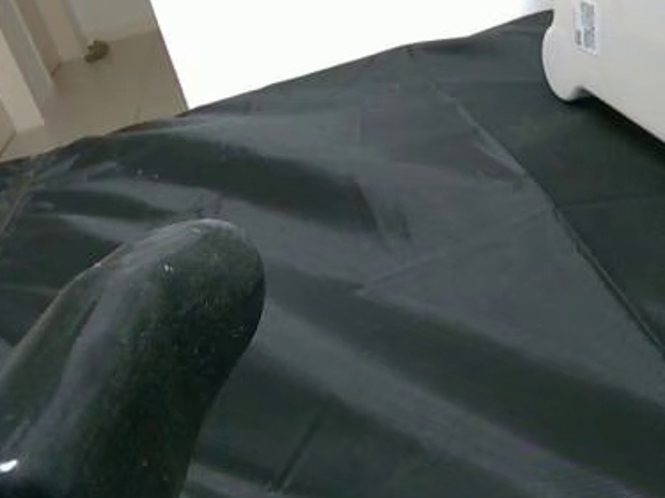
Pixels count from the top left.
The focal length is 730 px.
Input: Find the depth of point 550,77. Measure in millimeters.
Output: 499 mm
Input: What's the distance between point 195,75 and point 602,238 (millimeters)?
Output: 432 mm
Input: Give the 3D distance separating point 641,298 and point 153,326. Measure in millimeters.
Output: 270 mm
Input: Let me know the depth of point 343,46. Measure in millimeters.
Output: 656 mm
Input: Say the depth of point 123,319. Measure in millimeters.
Output: 72 mm
